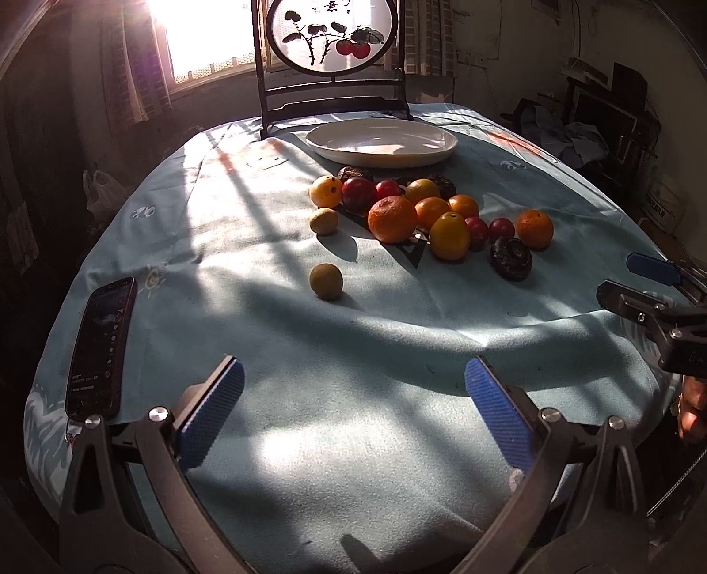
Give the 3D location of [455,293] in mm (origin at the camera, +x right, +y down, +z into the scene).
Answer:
(82, 11, 209)

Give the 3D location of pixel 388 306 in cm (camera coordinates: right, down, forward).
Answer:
(2.6, 2.0, 20.4)

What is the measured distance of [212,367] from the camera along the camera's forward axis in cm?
16.8

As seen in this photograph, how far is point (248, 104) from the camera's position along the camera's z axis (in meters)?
0.97

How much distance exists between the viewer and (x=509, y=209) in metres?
0.29

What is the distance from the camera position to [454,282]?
21.7 cm

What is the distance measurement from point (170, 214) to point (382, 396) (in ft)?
1.16

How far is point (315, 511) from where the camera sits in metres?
0.10

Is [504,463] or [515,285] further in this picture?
[515,285]

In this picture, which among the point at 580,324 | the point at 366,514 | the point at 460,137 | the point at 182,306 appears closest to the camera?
the point at 366,514

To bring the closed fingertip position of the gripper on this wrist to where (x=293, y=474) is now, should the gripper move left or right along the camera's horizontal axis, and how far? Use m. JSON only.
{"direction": "left", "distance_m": 0.031}

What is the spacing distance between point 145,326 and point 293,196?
227 mm

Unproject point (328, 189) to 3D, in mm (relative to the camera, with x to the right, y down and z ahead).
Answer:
(-28, -100, 287)

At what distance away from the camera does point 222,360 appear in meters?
0.17

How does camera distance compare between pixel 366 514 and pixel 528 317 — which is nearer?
pixel 366 514

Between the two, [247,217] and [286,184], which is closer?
[247,217]

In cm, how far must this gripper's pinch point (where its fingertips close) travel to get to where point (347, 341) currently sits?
4.6

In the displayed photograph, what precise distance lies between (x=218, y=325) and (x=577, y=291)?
12.68 inches

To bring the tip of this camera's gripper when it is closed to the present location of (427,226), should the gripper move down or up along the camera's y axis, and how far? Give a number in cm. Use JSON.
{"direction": "up", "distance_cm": 8.6}

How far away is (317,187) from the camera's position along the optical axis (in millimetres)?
287

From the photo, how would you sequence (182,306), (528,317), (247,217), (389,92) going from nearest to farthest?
(528,317) < (182,306) < (247,217) < (389,92)

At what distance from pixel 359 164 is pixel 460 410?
322 mm

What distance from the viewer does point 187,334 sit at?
18.7cm

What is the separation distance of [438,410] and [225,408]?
11.3 centimetres

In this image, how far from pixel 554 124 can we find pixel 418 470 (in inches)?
59.66

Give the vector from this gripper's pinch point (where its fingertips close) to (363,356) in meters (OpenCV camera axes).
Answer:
(0.007, 0.015, 0.041)

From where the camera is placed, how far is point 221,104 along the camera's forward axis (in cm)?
93.6
